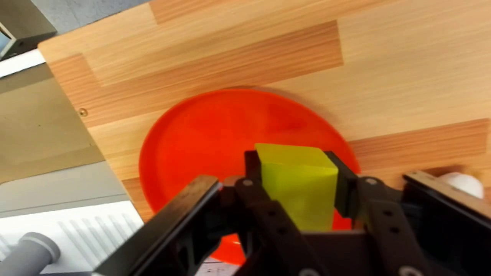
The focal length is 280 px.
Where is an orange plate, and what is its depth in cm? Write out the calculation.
Pixel: (212, 127)
Endpoints: (139, 160), (328, 123)
Apparent span = √((328 − 139)² + (160 − 123)²) = 193 px
Physical span ≈ 15.7 cm
Depth = focal length × physical span / apparent span = 280 × 15.7 / 193 = 22.8 cm
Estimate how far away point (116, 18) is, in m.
0.200
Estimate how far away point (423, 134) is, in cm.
20.3
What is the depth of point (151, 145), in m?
0.237
